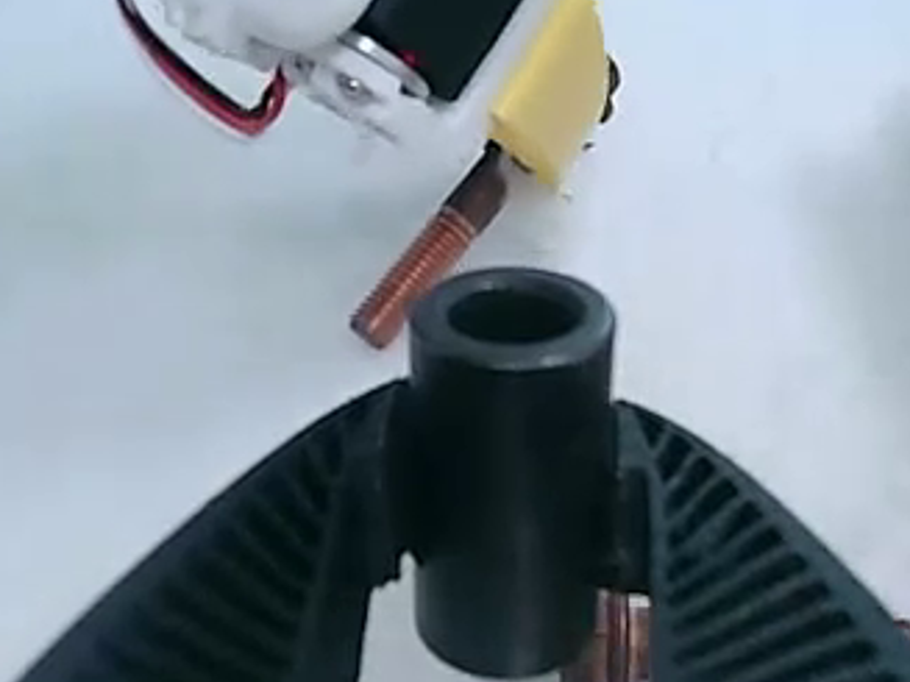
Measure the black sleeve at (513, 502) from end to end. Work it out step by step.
Physical span ≈ 4.1 cm
Endpoints: (511, 678), (516, 268)
Span in pixels = √((516 − 511)² + (678 − 268)²) = 410 px
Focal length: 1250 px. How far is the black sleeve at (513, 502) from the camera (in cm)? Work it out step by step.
Distance from the camera = focal length × physical span / span in pixels = 1250 × 4.1 / 410 = 12.5 cm
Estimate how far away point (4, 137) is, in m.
0.33
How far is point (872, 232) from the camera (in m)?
0.26
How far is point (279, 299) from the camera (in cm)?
25.9
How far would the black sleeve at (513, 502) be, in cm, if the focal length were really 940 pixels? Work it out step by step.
Distance from the camera = focal length × physical span / span in pixels = 940 × 4.1 / 410 = 9.4 cm
